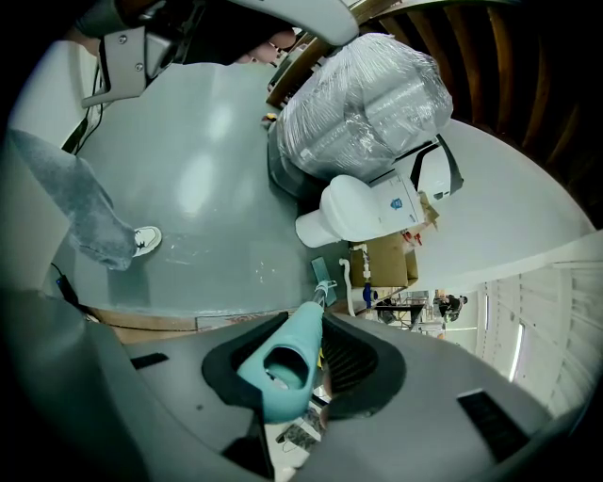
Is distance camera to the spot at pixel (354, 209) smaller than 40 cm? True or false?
False
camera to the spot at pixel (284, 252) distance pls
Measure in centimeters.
The camera is 102.6 cm from the spot at pixel (284, 252).
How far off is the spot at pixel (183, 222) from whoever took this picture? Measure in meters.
The camera is 0.648 m from the spot at pixel (183, 222).
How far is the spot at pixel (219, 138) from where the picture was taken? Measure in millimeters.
Roughly 869 mm.
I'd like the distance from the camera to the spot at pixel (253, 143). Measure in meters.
1.068 m or so.
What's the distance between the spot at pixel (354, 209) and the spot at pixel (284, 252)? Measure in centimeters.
roughly 56.5 cm
